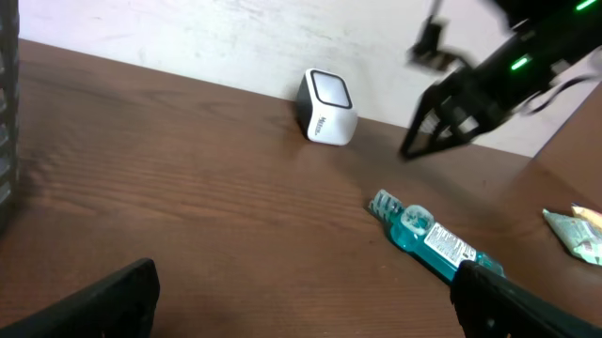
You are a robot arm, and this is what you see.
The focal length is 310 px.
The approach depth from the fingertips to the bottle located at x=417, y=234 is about 21.5 centimeters.
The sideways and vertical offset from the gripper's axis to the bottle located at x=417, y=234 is 13.3 centimeters right and 15.2 centimeters down.
